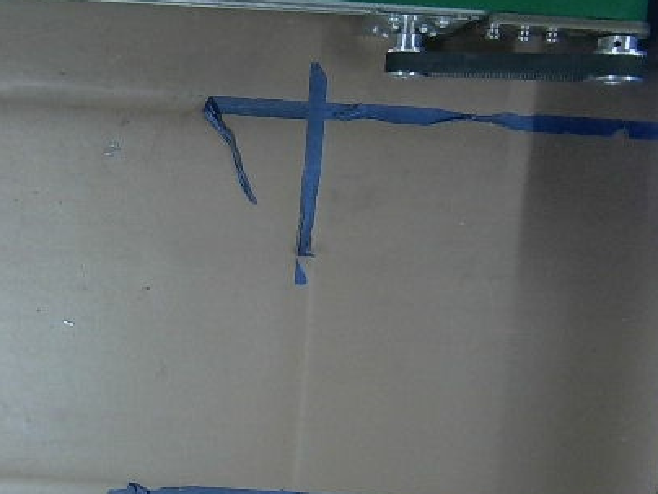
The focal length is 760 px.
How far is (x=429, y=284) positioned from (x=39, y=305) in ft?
0.777

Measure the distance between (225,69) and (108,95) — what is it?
0.229ft

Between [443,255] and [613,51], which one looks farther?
[443,255]

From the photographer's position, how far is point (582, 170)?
1.530ft

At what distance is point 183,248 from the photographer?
1.478 ft

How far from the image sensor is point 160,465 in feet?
1.517

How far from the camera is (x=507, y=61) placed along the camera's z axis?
1.297 ft

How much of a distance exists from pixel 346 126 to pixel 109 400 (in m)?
0.220

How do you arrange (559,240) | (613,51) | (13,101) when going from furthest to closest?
1. (559,240)
2. (13,101)
3. (613,51)

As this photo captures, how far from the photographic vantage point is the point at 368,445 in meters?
0.472

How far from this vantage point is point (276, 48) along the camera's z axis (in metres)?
0.444

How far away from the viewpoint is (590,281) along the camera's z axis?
18.64 inches

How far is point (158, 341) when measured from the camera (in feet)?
1.491

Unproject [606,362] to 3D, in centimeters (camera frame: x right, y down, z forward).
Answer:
(17.0, 7.2, 47.9)

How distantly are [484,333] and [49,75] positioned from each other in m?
0.300

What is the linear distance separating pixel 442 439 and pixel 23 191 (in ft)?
0.975

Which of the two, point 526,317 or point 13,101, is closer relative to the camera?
point 13,101

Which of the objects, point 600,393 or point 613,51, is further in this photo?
point 600,393

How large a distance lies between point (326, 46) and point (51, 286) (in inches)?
8.49

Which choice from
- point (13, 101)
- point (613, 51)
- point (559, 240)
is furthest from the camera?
point (559, 240)

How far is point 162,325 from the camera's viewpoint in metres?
0.454

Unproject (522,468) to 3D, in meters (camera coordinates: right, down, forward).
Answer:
(0.122, 0.140, 0.482)

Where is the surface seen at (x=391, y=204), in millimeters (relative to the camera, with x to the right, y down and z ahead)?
(37, -25, 459)
